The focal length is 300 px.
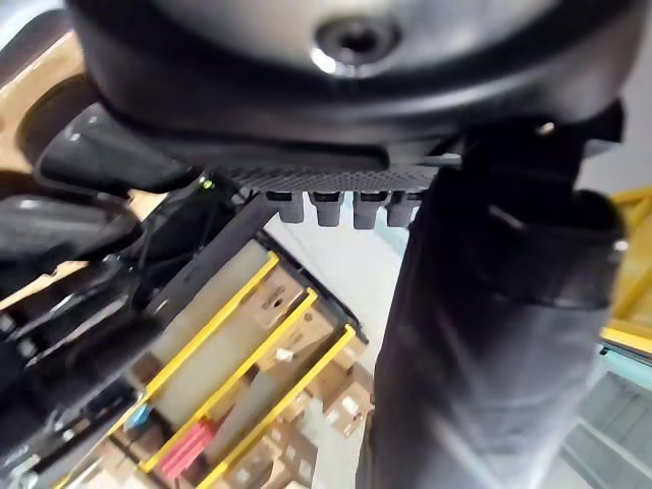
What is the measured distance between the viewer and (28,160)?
1.110 ft

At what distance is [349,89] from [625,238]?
0.04m

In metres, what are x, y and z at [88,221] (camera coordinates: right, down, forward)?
(-0.382, -0.062, 0.463)

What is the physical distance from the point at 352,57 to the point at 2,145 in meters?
0.46

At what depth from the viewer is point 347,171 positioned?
61mm

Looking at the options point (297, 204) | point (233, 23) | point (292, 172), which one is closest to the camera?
point (233, 23)

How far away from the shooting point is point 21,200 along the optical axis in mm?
357

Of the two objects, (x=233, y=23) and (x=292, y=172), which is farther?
(x=292, y=172)

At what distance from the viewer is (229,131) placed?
0.05 meters

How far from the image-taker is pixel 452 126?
46 millimetres

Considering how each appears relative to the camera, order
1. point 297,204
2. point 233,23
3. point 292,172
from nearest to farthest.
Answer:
point 233,23, point 292,172, point 297,204

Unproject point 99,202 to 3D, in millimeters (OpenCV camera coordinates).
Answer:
(-375, -93, 476)

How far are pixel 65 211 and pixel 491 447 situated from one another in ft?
1.82

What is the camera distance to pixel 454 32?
3.8cm

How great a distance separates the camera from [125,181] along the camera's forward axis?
1.612 ft

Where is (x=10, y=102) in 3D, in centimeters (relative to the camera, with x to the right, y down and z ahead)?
(-32.3, -15.7, 29.0)

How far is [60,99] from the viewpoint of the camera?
318 millimetres

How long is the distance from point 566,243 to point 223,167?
0.06 metres

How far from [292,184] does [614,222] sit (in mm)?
66

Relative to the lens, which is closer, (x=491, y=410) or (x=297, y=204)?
(x=491, y=410)

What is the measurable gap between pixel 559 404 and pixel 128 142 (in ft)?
1.76

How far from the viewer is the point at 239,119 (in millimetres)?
46
